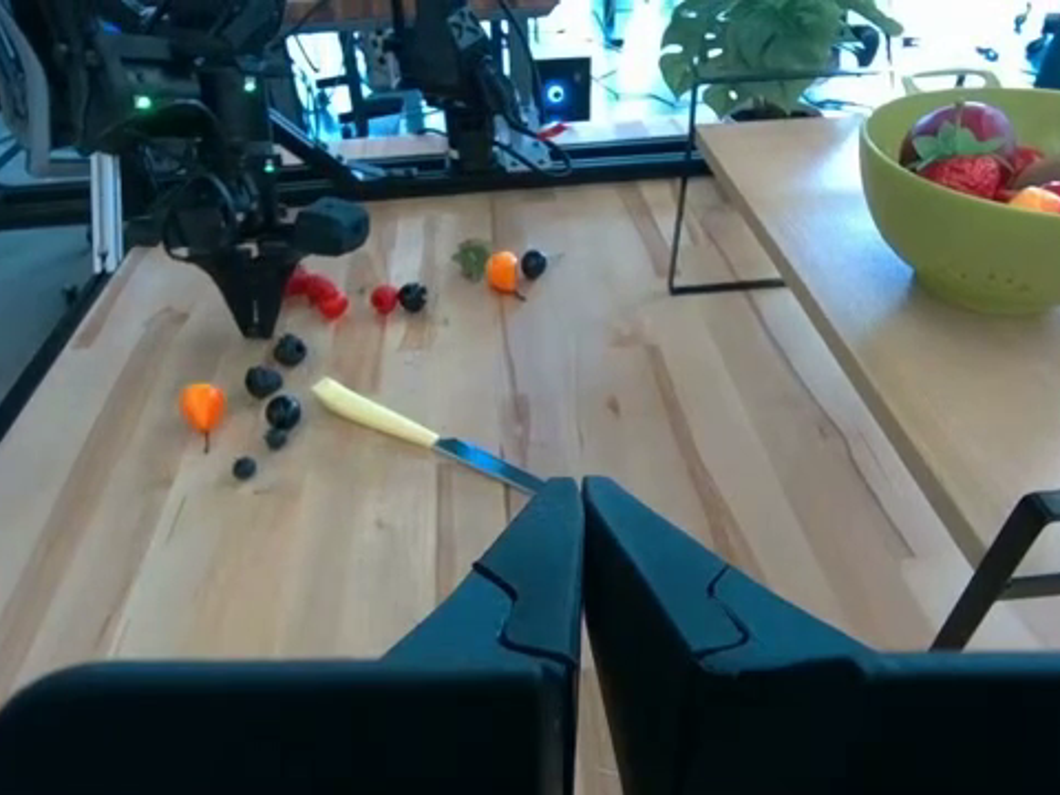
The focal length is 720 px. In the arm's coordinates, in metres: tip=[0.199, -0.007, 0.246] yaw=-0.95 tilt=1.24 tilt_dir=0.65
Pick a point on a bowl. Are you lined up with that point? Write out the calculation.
Bowl: at (1025, 199)
Where the gripper would land if lowered vertically: below the image
Error right in the image ≈ 0.187 m
Error up in the image ≈ 0.197 m
Image right, in the arm's axes = (cos(yaw), sin(yaw)) = (cos(-0.95), sin(-0.95)) = (0.582, -0.813)
Image up, in the arm's axes = (-sin(yaw), cos(yaw)) = (0.813, 0.582)
Move = error right · image right + error up · image up = 0.187 · (0.582, -0.813) + 0.197 · (0.813, 0.582) = (0.269, -0.037) m
Goal = tip + move = (0.199, -0.007) + (0.269, -0.037) = (0.468, -0.044) m
Distance to move = √(0.269² + (-0.037)²) = 0.272 m
Lined up (within 0.02 m)? 0.272 ≥ 0.02, so no
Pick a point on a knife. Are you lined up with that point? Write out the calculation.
Knife: at (418, 433)
Where the gripper would land if lowered vertically: below the image
Error right in the image ≈ -0.102 m
Error up in the image ≈ 0.291 m
Image right, in the arm's axes = (cos(yaw), sin(yaw)) = (cos(-0.95), sin(-0.95)) = (0.582, -0.813)
Image up, in the arm's axes = (-sin(yaw), cos(yaw)) = (0.813, 0.582)
Move = error right · image right + error up · image up = -0.102 · (0.582, -0.813) + 0.291 · (0.813, 0.582) = (0.177, 0.252) m
Goal = tip + move = (0.199, -0.007) + (0.177, 0.252) = (0.376, 0.245) m
Distance to move = √(0.177² + 0.252²) = 0.308 m
Lined up (within 0.02 m)? 0.308 ≥ 0.02, so no
